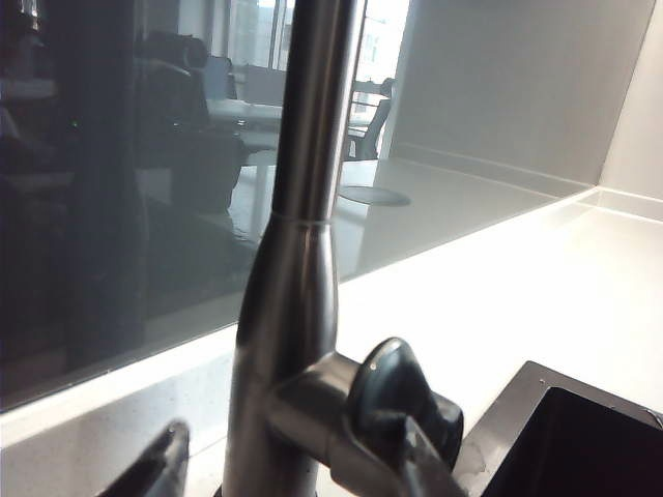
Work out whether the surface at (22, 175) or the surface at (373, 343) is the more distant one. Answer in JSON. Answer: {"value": "surface at (373, 343)"}
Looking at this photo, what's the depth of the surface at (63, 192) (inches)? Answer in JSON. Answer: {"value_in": 7.1}
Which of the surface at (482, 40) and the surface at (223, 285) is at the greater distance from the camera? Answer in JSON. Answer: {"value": "surface at (482, 40)"}
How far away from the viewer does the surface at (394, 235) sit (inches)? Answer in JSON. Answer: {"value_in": 16.5}
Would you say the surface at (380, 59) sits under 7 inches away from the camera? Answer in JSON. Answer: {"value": false}
